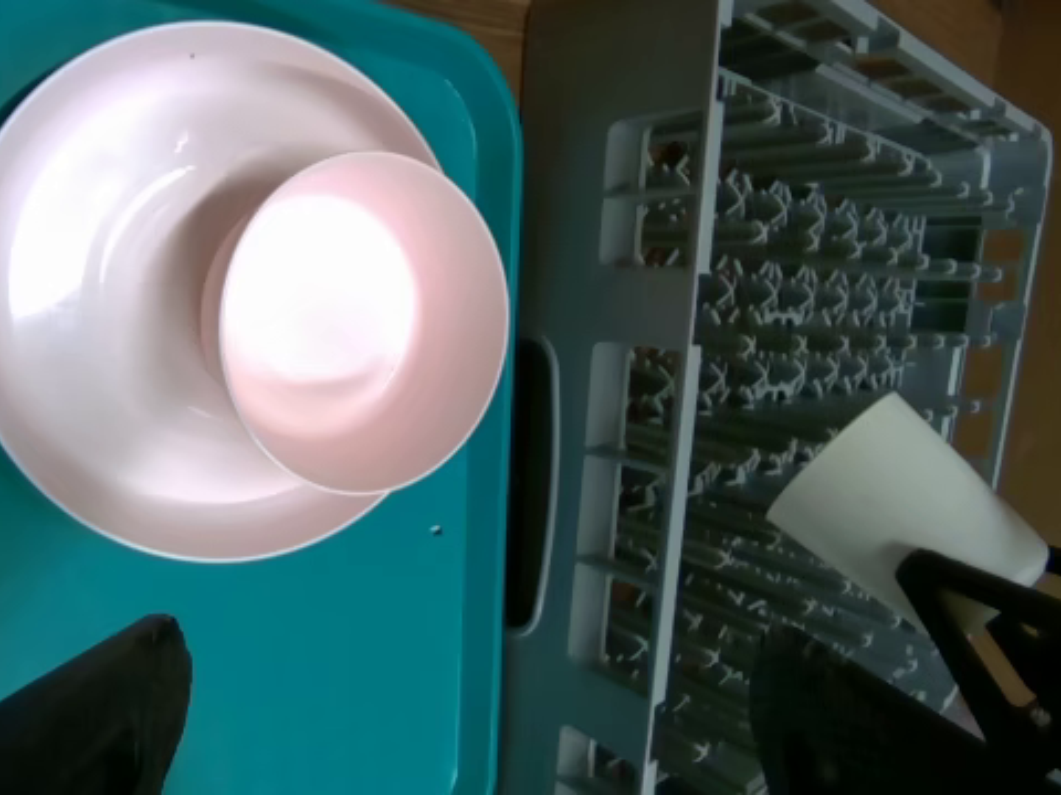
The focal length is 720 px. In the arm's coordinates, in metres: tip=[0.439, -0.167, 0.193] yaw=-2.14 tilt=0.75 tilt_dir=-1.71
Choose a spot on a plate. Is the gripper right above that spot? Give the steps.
Plate: at (149, 144)
Going straight down, the gripper lands at: (102, 424)
Gap right in the image ≈ 0.021 m
Gap up in the image ≈ 0.092 m
Image right, in the arm's axes = (cos(yaw), sin(yaw)) = (cos(-2.14), sin(-2.14)) = (-0.539, -0.842)
Image up, in the arm's axes = (-sin(yaw), cos(yaw)) = (0.842, -0.539)
Move = gap right × image right + gap up × image up = 0.021 × (-0.539, -0.842) + 0.092 × (0.842, -0.539) = (0.066, -0.067) m
New position = tip + move = (0.439, -0.167) + (0.066, -0.067) = (0.505, -0.234) m
Length of the move = √(0.066² + (-0.067)²) = 0.094 m
Lined up (within 0.02 m)? 0.094 ≥ 0.02, so no
